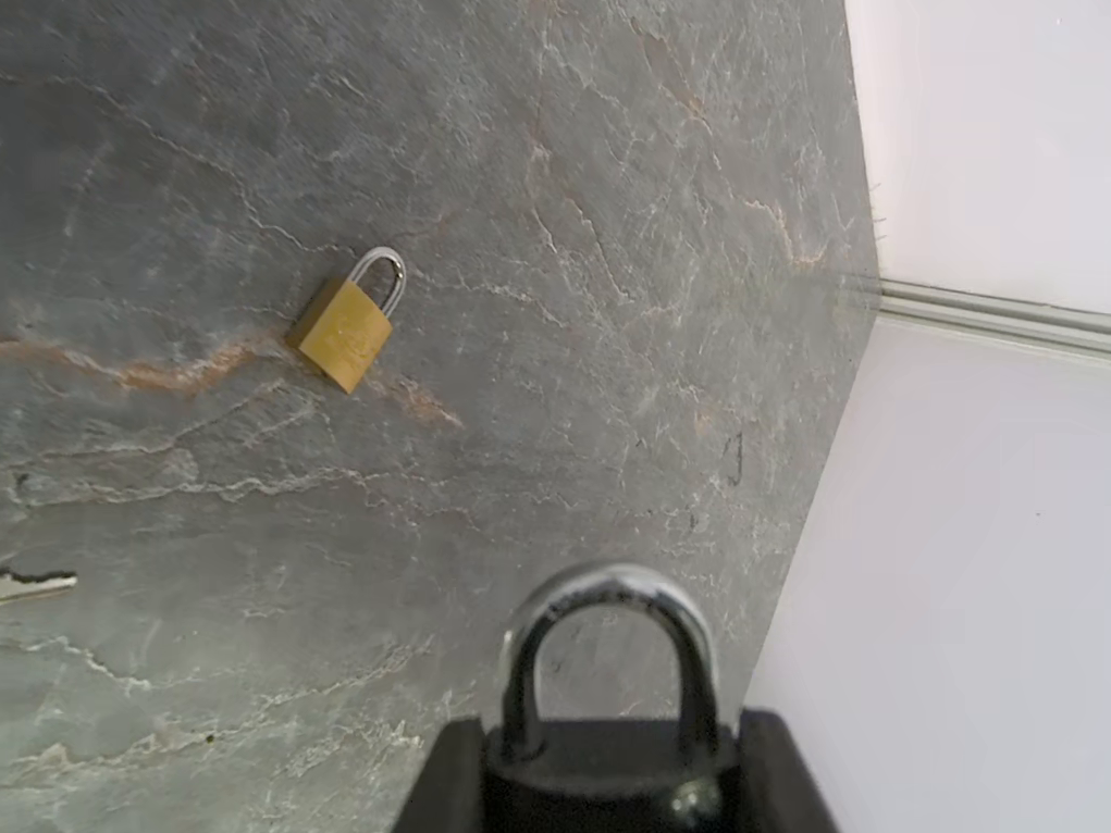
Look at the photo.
To look directly at the brass padlock, should a person sharing the camera's viewpoint turn left or right? -> left
Which edge of the photo, left or right, is the brass padlock farther from? -> right
